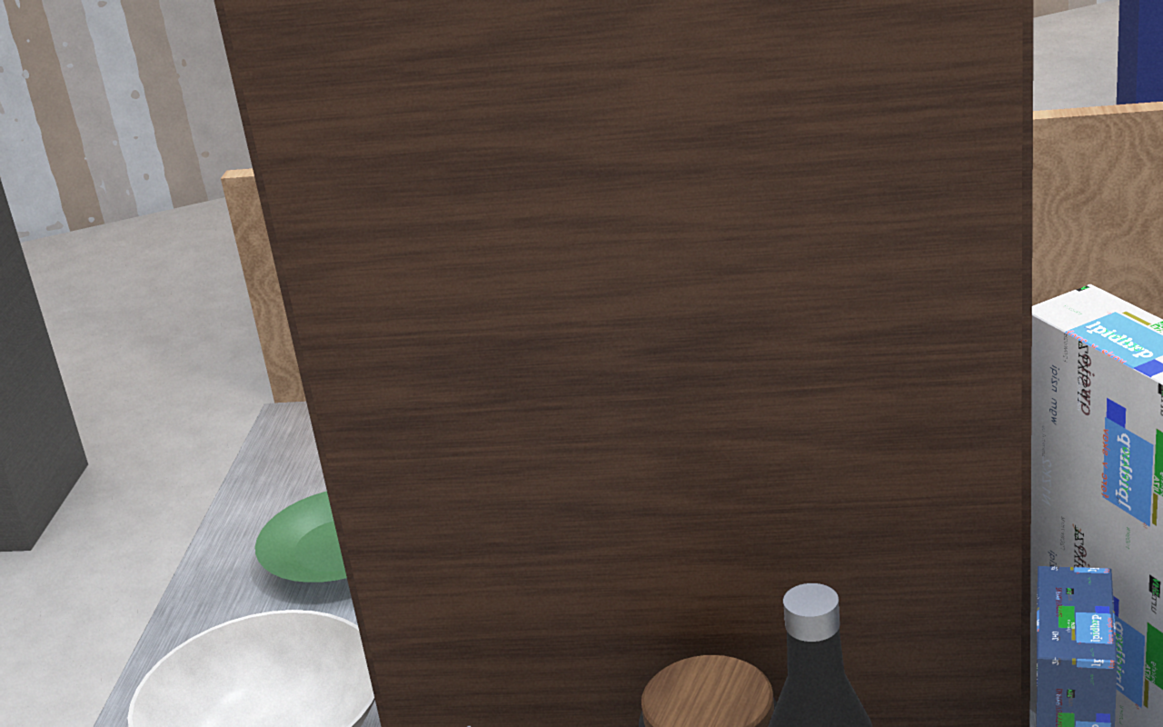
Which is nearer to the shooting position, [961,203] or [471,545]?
[961,203]

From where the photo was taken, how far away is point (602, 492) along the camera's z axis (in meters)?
1.06

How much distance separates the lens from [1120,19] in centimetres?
370.9

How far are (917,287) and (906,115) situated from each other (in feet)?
0.34

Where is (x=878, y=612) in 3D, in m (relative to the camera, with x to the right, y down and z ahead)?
(0.189, 0.159, 1.086)

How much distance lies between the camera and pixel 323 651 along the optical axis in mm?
1284

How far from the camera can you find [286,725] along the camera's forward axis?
4.103ft

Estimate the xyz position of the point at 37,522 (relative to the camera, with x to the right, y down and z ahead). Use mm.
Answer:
(-988, 290, 3102)

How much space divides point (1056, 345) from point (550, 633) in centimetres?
37.1

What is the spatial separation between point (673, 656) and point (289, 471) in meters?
0.57

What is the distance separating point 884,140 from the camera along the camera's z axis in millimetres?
931

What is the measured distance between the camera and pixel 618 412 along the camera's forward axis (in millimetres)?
1032

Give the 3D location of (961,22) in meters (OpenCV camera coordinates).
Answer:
(0.199, -0.179, 0.895)

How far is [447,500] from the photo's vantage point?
107.6cm

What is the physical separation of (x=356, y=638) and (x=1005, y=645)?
47.1 cm

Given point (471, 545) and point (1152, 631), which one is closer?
point (1152, 631)

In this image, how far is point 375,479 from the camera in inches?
42.25

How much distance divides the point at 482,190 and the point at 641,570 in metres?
0.28

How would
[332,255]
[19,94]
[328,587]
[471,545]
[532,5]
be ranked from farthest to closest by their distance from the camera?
1. [19,94]
2. [328,587]
3. [471,545]
4. [332,255]
5. [532,5]

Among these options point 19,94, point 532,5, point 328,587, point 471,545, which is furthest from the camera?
point 19,94

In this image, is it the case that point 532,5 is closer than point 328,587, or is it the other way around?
point 532,5

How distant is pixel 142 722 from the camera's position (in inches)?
47.84

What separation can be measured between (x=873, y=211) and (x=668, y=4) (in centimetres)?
16.4
